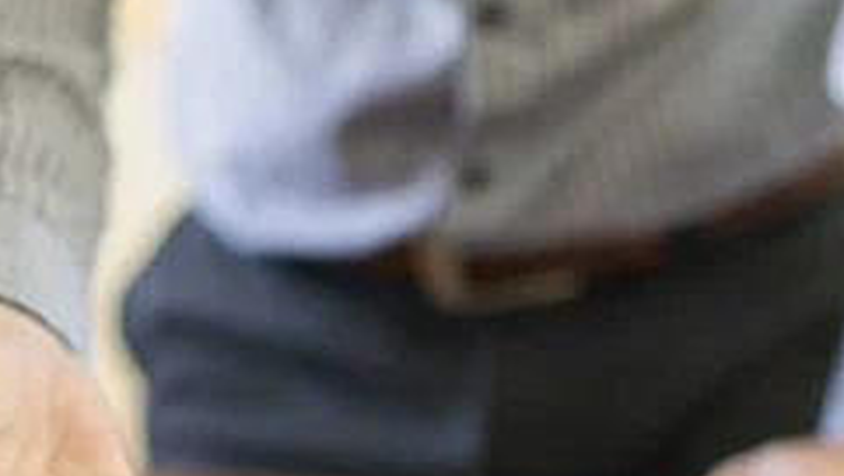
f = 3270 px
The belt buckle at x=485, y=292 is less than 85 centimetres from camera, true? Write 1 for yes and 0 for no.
0
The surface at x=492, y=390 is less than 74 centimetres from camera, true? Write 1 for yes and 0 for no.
0
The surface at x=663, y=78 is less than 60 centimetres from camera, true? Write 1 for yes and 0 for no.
0
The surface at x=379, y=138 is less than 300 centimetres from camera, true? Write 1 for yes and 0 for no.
1
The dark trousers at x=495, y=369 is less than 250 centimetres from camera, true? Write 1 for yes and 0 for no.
1
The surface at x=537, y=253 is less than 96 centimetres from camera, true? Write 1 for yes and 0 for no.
0
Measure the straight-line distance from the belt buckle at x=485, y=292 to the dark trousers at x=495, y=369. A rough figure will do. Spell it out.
four centimetres
